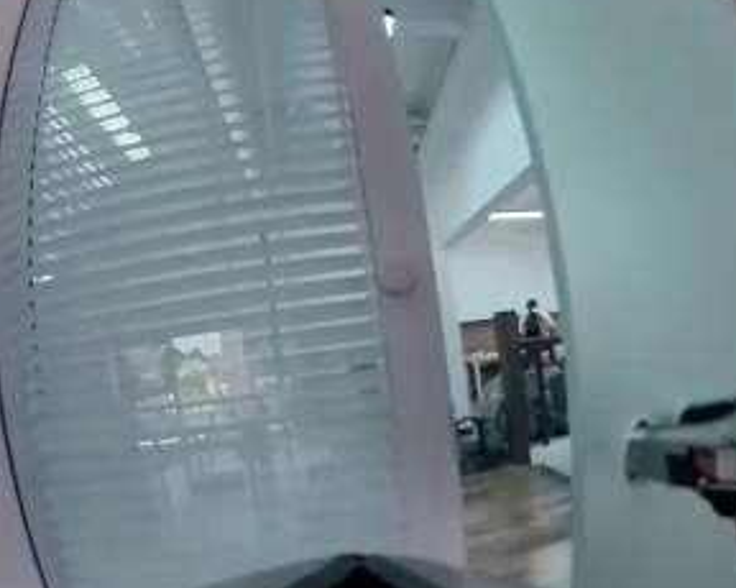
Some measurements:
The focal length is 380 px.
Weighing the spot at 433,65 against the spot at 295,443 for camera distance, the nearer is the spot at 295,443.
Between the spot at 553,540 and the spot at 284,300, the one that lies farther from the camera is the spot at 553,540.
The depth of the spot at 16,530 is 23 cm.
